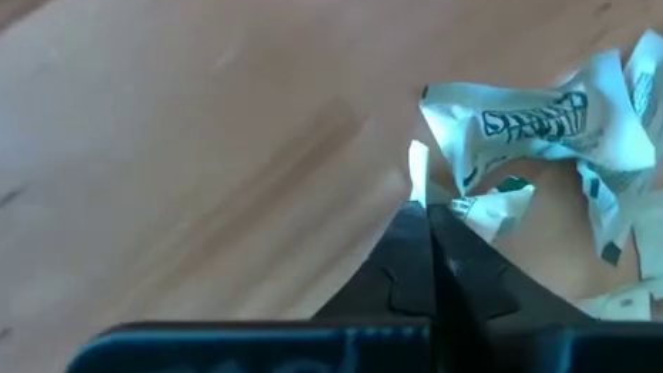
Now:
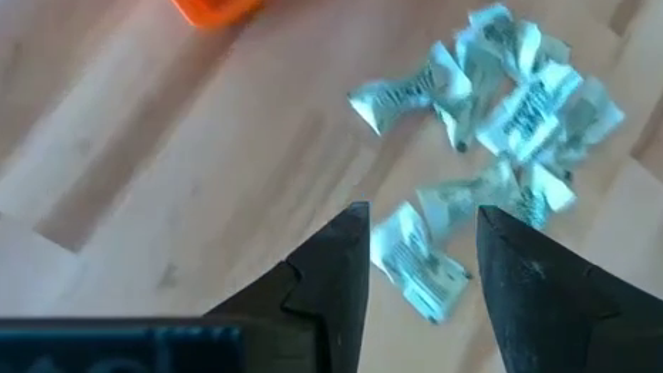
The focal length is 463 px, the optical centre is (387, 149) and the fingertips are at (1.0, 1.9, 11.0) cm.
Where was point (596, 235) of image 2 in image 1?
out of view
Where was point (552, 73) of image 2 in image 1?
out of view
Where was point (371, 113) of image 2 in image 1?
[458, 140]
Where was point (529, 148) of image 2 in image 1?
out of view
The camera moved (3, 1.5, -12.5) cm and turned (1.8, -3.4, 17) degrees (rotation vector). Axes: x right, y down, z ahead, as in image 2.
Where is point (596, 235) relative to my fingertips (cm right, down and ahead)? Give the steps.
Same point in image 1: out of view, so can't triangulate
Depth ≈ 27.3 cm
Right of the camera ≈ 12.5 cm
Down from the camera ≈ 5.1 cm
From the fingertips = (right, down, depth) - fingertips = (12.5, 5.1, 27.3) - (1.0, 1.9, 11.0) = (11.5, 3.2, 16.3) cm
Would closing now pinch that exact spot? no
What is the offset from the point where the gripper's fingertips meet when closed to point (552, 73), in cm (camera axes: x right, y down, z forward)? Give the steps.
Same point in image 1: out of view, so can't triangulate
Depth ≈ 24.8 cm
Right of the camera = (x - centre x) * depth / focal length = (552 - 387) * 24.8 / 463 = 8.8 cm
Down from the camera = (y - centre y) * depth / focal length = (73 - 149) * 24.8 / 463 = -4.1 cm
From the fingertips = (right, down, depth) - fingertips = (8.8, -4.1, 24.8) - (1.0, 1.9, 11.0) = (7.8, -6.0, 13.8) cm
Would closing now pinch that exact spot? no
